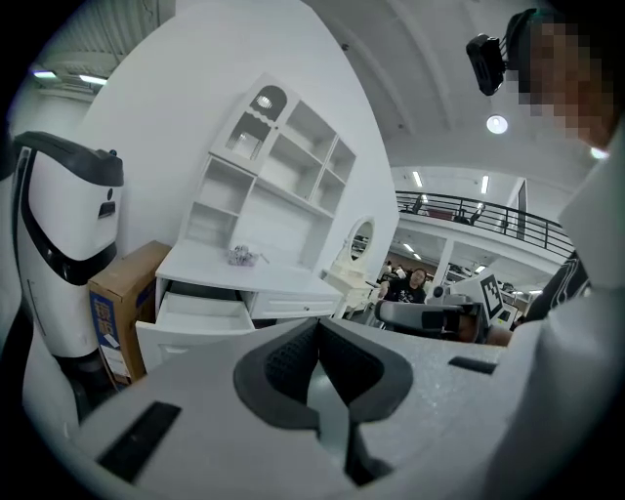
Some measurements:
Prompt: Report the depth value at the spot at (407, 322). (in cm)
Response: approx. 13.9 centimetres

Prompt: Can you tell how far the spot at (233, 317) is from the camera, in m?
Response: approx. 0.600 metres

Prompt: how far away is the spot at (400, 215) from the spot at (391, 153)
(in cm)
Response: approx. 217.5 centimetres

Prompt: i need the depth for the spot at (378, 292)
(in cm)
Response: approx. 176.3 centimetres

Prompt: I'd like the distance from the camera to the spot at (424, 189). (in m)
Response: approx. 4.126 metres

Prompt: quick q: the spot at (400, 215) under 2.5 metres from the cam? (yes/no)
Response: no

